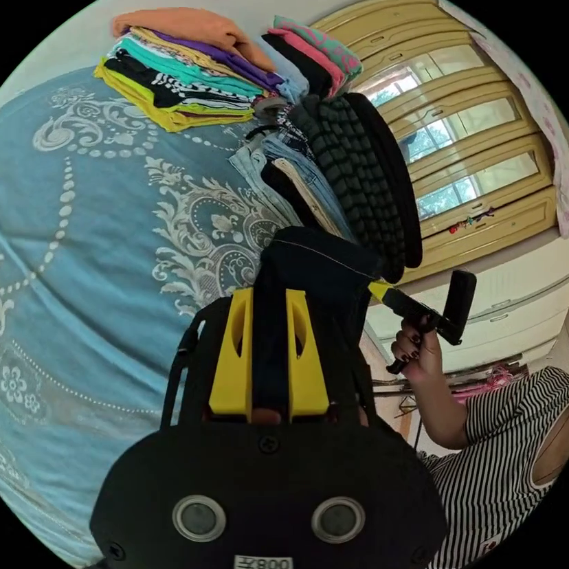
1. Depth reading at the surface at <187, 190> in m? Tell me briefly.
The surface at <187, 190> is at a depth of 0.276 m.
2. How far is the surface at <256, 243> from where the picture was taken in m? Answer in a sentence.
The distance from the camera to the surface at <256, 243> is 0.353 m.
3. How much distance separates the camera from the surface at <210, 141> in m? Answer in a sentence.
Measured from the camera, the surface at <210, 141> is 0.358 m away.
4. Camera-to-surface at <150, 287> range in m? Answer in a sentence.
Looking through the camera, the surface at <150, 287> is about 0.195 m away.
5. Say the depth of the surface at <130, 225>. In m, please. Answer in a sentence.
The distance from the camera to the surface at <130, 225> is 0.195 m.
6. How do the surface at <165, 286> and the surface at <433, 286> compare, which is closer to the camera? Answer in a sentence.
Between the surface at <165, 286> and the surface at <433, 286>, the one closer to the camera is the surface at <165, 286>.
7. How far from the surface at <130, 225> is the surface at <150, 287> in m? Answer in a sentence.
The Euclidean distance from the surface at <150, 287> to the surface at <130, 225> measures 0.090 m.
